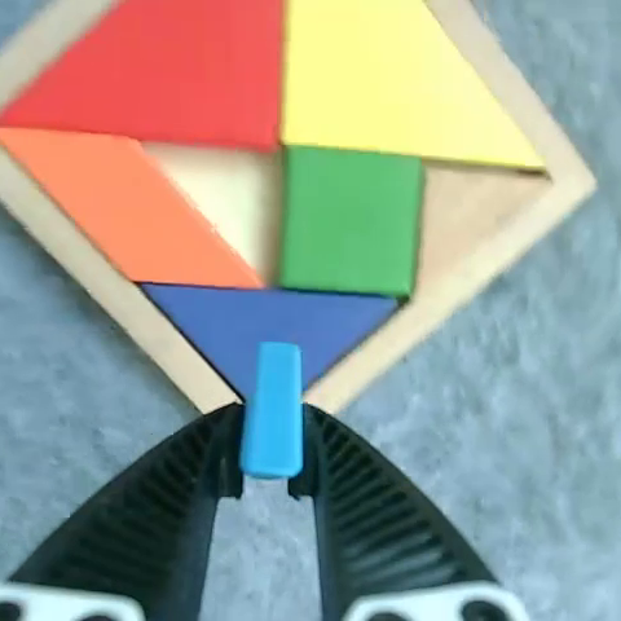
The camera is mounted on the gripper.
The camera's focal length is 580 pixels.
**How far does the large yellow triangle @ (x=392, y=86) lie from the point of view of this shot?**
0.144 meters

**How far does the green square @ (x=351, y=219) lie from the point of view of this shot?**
0.149 meters

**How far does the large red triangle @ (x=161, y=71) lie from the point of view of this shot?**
0.140 meters

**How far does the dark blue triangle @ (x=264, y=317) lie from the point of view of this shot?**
0.153 meters

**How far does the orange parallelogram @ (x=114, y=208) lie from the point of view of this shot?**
0.145 meters

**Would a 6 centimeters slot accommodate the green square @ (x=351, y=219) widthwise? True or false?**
true

